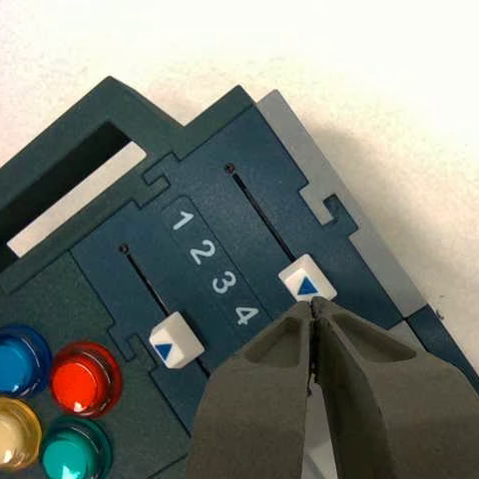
<question>From the camera's view, which of the two is not the rightmost: the yellow button seen at (8, 431) or the red button seen at (85, 368)?</question>
<answer>the yellow button</answer>
<question>If the yellow button seen at (8, 431) were turned to face the red button seen at (85, 368), would it be facing to the right or left in the photo?</question>
<answer>right</answer>
